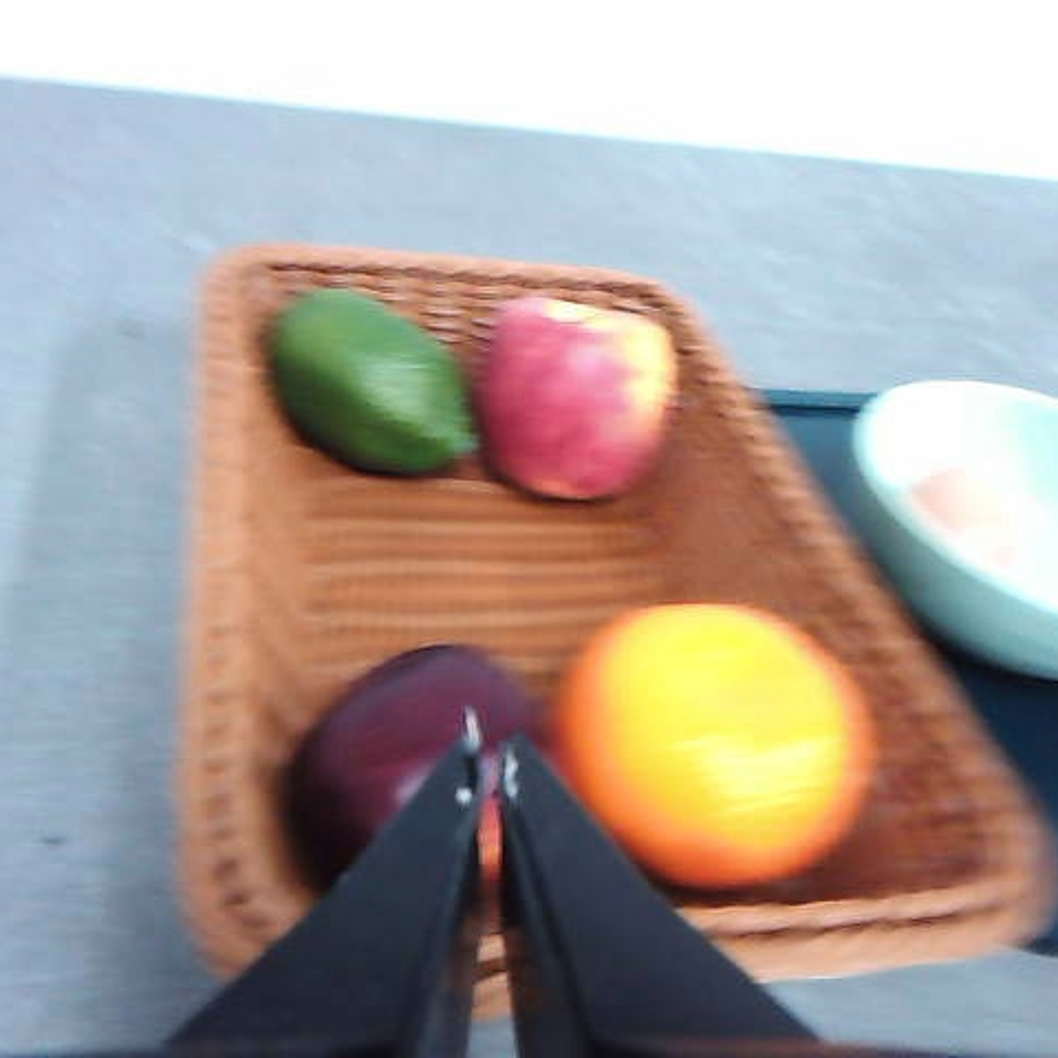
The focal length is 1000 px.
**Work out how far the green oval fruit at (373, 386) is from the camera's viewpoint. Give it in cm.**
~35.0 cm

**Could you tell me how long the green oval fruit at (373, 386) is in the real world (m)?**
~0.084 m

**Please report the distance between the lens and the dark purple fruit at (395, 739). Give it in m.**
~0.224 m

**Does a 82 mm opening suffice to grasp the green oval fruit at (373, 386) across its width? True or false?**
true

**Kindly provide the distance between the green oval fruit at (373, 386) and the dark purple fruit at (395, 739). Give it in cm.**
~16.0 cm

